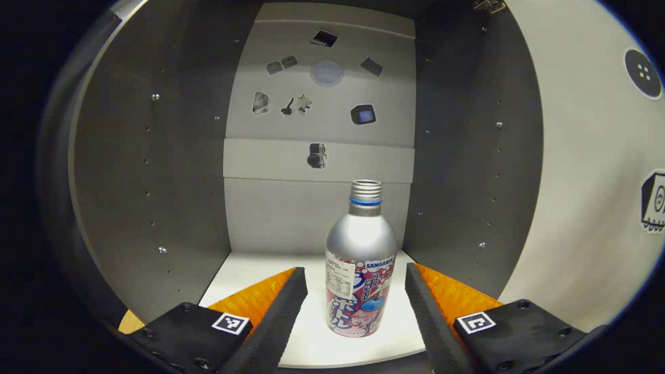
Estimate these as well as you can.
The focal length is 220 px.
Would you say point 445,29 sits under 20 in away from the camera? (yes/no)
Yes.
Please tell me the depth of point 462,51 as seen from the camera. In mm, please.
204
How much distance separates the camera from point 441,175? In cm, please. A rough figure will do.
28
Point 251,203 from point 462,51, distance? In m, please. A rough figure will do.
0.43
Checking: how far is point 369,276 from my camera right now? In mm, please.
163
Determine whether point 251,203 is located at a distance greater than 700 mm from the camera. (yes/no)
No.
